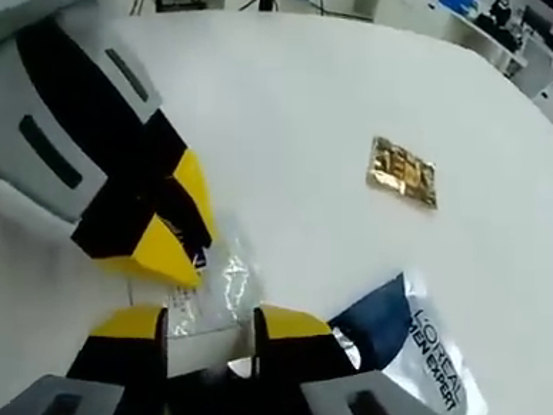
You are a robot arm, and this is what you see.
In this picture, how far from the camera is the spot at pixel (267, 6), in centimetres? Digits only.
62.5

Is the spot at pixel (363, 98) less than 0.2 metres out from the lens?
no

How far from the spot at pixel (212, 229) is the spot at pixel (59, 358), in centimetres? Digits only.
10.0

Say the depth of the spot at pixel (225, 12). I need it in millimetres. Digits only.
399

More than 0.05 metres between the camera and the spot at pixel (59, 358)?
yes

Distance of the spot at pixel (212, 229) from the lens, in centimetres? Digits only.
14.8

